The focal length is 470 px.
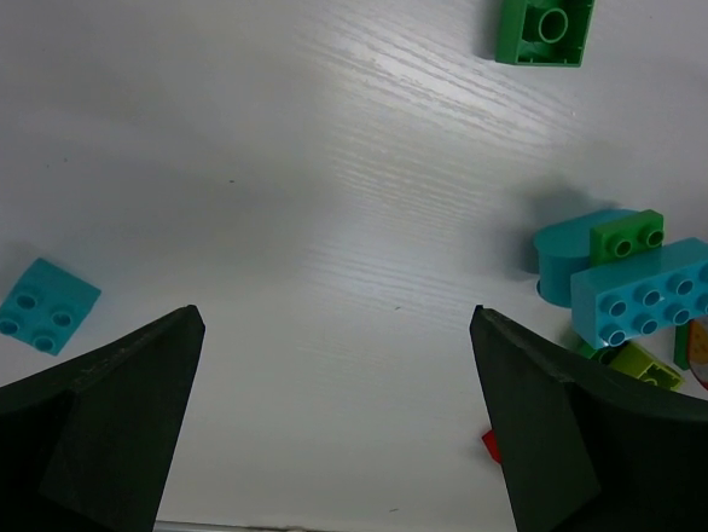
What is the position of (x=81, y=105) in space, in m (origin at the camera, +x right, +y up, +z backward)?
(-0.112, 0.066, -0.193)

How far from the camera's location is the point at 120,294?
0.765 ft

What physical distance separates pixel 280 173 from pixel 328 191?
0.079 ft

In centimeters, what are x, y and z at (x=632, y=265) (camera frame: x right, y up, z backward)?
(12.6, 0.0, -21.2)

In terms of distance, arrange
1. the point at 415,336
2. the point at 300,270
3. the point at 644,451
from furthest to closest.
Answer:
the point at 415,336 > the point at 300,270 > the point at 644,451

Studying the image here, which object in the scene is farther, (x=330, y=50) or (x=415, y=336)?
(x=415, y=336)

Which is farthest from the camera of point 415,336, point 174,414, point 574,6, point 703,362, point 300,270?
point 703,362

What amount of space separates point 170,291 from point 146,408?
13.5 centimetres

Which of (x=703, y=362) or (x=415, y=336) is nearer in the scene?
(x=415, y=336)

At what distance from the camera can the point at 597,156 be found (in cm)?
24.6

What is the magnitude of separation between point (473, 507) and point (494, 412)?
278 mm

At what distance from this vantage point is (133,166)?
20.7 centimetres

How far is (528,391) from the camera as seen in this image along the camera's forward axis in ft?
0.34

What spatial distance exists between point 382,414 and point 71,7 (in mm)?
260

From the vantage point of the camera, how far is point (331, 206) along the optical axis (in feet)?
0.76

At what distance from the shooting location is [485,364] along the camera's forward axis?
13.6 centimetres

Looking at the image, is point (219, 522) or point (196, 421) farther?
point (219, 522)

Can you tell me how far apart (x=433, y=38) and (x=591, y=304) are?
0.14 meters

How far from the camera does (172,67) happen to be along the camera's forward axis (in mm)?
192

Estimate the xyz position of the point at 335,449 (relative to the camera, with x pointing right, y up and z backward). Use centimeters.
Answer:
(-1.2, -11.8, -30.8)

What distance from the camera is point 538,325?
11.47 inches

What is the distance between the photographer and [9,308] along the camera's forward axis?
20.8 cm

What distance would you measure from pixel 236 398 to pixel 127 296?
0.281 feet
